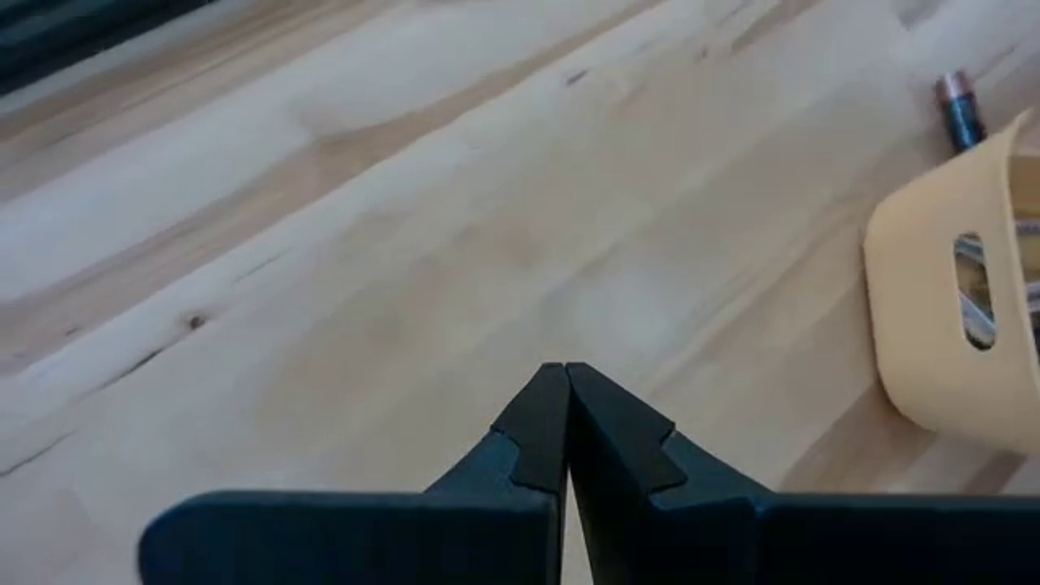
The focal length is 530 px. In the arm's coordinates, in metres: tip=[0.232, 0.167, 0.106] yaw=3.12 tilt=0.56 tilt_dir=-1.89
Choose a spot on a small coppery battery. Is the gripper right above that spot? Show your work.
Small coppery battery: pixel (954, 91)
Going straight down, the gripper lands at: (498, 392)
Offset right in the picture: about 0.266 m
Offset up in the picture: about 0.172 m
Picture right, in the arm's axes = (cos(yaw), sin(yaw)) = (cos(3.12), sin(3.12)) = (-1.000, 0.022)
Picture up, in the arm's axes = (-sin(yaw), cos(yaw)) = (-0.022, -1.000)
Move = offset right * picture right + offset up * picture up = 0.266 * (-1.000, 0.022) + 0.172 * (-0.022, -1.000) = (-0.270, -0.166) m
New position = tip + move = (0.232, 0.167) + (-0.270, -0.166) = (-0.038, 0.001) m
Distance to move = sqrt((-0.270)^2 + (-0.166)^2) = 0.317 m
Lined up (within 0.02 m)? 0.317 >= 0.02, so no
